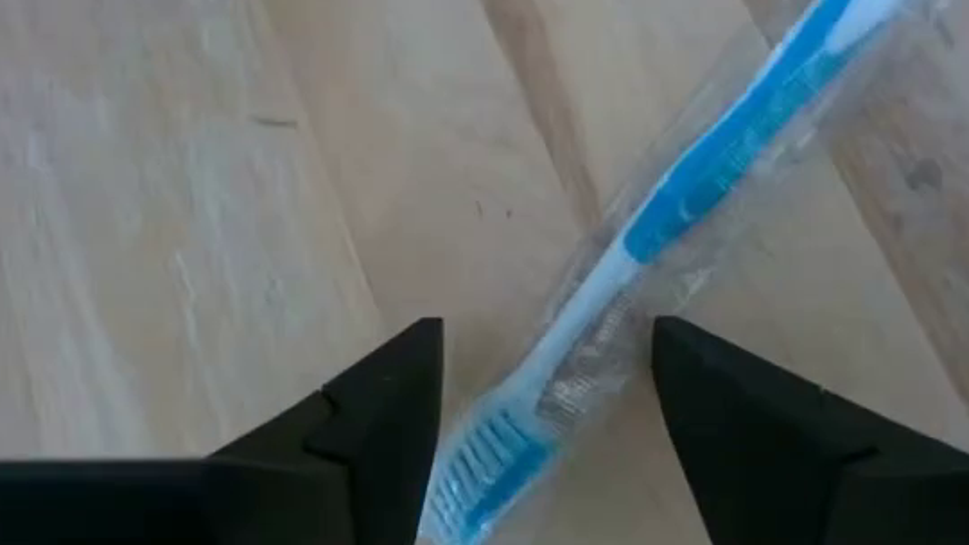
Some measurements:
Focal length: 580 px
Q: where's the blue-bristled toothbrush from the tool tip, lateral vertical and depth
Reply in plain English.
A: Using the gripper's own axes, the move from the fingertips to the blue-bristled toothbrush is 0.9 centimeters left, 1.9 centimeters down and 0.9 centimeters back.
